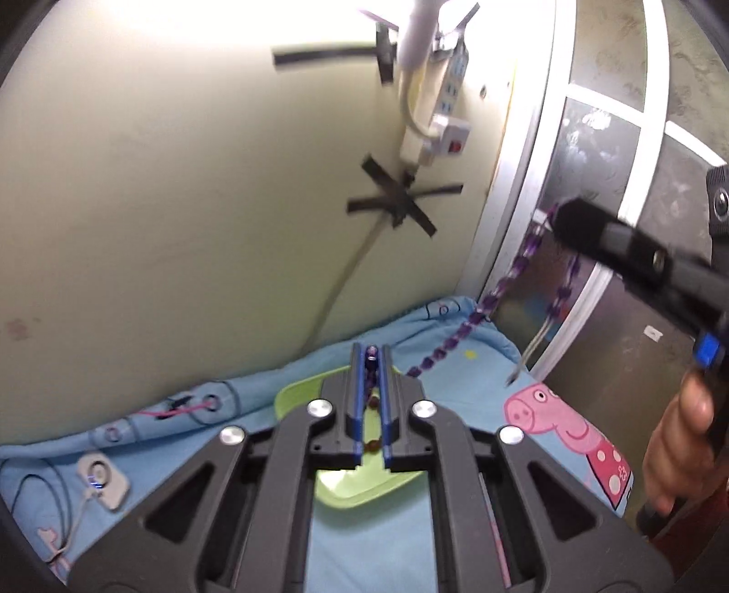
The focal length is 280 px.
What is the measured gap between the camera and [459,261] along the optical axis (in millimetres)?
575

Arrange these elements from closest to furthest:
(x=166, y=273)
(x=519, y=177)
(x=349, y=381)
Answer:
(x=349, y=381), (x=166, y=273), (x=519, y=177)

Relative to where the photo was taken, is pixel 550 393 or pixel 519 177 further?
pixel 519 177

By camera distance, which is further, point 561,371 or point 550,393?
point 561,371

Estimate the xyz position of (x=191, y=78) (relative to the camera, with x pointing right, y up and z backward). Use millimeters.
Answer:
(-139, 166, -141)

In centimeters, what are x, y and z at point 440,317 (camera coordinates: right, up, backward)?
(14.0, -5.2, -52.6)

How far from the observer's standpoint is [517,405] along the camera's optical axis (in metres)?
0.392

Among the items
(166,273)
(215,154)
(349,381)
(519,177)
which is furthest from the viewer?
(519,177)

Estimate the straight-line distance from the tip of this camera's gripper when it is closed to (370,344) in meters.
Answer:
0.309

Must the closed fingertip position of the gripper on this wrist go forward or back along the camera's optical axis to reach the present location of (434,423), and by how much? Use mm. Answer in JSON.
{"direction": "back", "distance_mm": 60}

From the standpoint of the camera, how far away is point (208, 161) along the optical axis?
19.3cm

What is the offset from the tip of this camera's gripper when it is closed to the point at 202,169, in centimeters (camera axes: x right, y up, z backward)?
(-14.1, 13.7, -6.2)

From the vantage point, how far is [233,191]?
0.734 feet

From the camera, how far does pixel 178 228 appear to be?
205mm

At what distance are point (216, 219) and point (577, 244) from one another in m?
0.265

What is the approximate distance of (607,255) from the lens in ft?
0.247

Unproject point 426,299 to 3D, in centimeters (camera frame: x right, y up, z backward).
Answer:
(11.8, -1.9, -56.2)

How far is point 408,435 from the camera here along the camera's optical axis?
71 mm

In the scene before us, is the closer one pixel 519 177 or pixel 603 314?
pixel 603 314

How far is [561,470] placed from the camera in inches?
1.90

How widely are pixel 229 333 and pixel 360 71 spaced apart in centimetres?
32.6

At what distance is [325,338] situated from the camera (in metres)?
0.422

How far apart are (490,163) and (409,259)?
0.254m

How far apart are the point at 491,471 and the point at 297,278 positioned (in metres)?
0.300

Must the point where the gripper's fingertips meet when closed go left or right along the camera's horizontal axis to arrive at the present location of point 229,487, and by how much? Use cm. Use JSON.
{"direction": "left", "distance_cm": 3.3}

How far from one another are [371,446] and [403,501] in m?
0.084

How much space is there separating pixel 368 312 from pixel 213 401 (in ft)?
0.893
